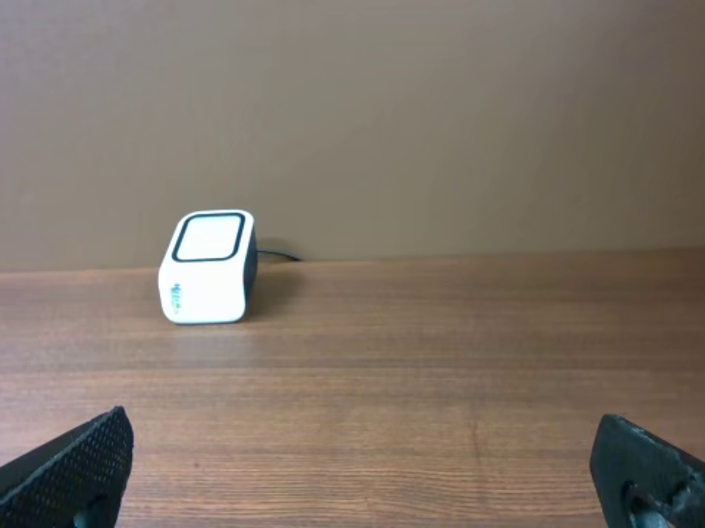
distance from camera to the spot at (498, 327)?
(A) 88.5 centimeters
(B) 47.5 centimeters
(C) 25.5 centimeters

B

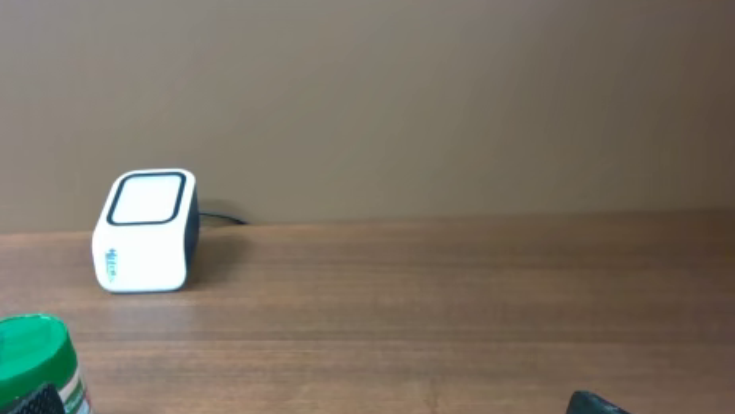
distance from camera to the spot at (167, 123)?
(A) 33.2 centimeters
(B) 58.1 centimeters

B

